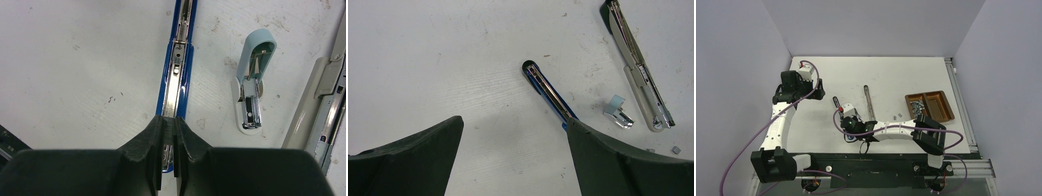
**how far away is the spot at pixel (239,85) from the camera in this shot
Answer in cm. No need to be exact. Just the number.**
19

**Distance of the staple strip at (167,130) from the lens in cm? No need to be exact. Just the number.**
15

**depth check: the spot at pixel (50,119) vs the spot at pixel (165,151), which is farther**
spot at pixel (50,119)

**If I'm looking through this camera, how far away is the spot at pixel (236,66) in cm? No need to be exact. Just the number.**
21

